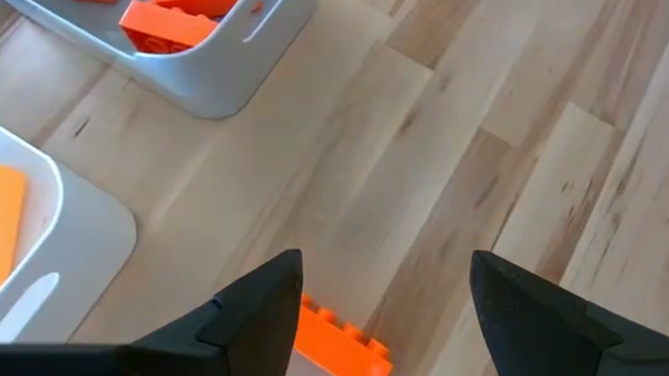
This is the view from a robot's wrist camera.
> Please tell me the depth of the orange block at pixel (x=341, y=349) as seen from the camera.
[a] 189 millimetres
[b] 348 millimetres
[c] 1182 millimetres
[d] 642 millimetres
[a]
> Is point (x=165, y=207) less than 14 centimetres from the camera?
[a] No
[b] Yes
[a]
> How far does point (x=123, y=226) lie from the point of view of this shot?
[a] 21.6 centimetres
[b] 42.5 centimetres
[a]
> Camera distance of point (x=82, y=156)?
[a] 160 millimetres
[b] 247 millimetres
[b]
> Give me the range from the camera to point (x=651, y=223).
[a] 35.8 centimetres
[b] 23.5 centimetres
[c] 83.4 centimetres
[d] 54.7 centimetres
[b]
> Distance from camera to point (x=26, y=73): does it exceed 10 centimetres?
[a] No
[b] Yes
[b]
